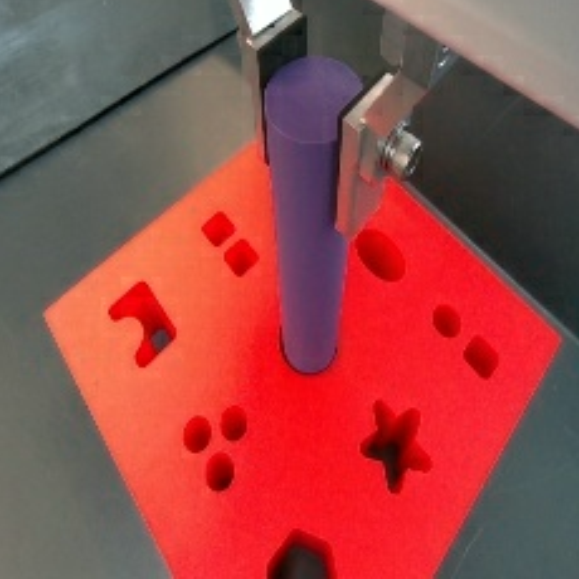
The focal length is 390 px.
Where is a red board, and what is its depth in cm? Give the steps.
Pixel: (232, 456)
Opposite edges: (147, 517), (468, 254)
Apparent size = √((468 - 147)² + (517 - 254)²) = 415 px
Physical size ≈ 22.7 cm
Distance from the camera = focal length × physical size / apparent size = 390 × 22.7 / 415 = 21.3 cm
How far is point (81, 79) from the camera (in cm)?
38.1
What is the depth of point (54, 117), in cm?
36.9
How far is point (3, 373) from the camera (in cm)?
27.2
